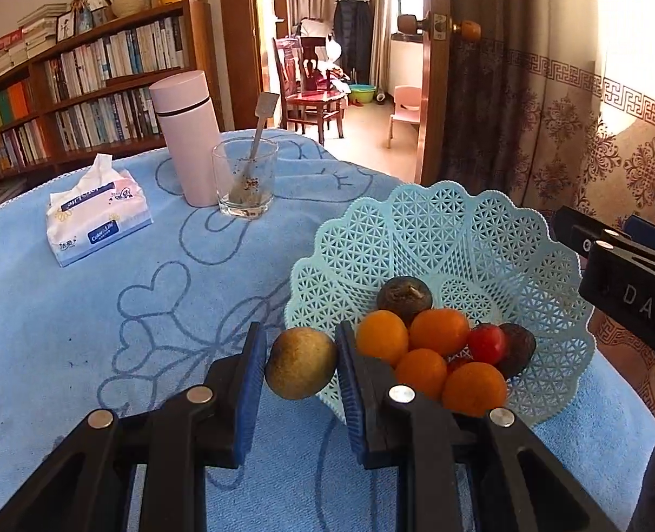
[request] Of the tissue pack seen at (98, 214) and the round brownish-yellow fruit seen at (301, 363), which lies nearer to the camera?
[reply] round brownish-yellow fruit
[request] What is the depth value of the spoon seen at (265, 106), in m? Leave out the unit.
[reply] 0.360
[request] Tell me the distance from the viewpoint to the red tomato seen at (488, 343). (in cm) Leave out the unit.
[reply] 18.8
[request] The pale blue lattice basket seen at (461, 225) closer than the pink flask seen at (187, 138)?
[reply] Yes.
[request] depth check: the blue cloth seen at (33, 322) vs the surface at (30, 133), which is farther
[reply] surface at (30, 133)
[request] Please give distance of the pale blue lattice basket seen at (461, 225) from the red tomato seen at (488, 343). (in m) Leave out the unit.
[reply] 0.120
